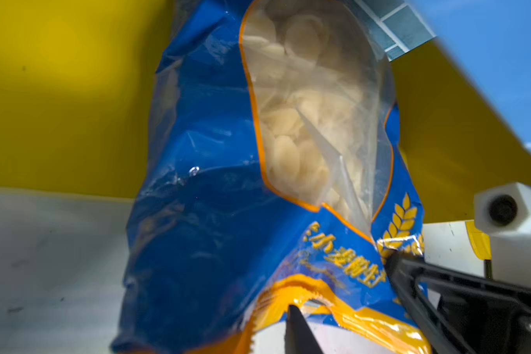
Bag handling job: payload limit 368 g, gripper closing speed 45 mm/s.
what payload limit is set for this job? 368 g
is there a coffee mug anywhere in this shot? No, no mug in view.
How far must the jaws travel forward to reach the level of the blue pasta bag at (211, 152)? (in centimetres) Format: JSON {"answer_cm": 1.8}
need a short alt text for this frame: A blue and orange plastic bag with a clear window, seen close up beside a black gripper.
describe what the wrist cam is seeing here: A shiny blue plastic bag with orange trim fills the middle of the view, with a clear window showing pale, rounded pieces inside. Black gripper parts are at the lower right, close to the bag's printed end. Behind it are yellow surfaces and a whitish area at the lower left.
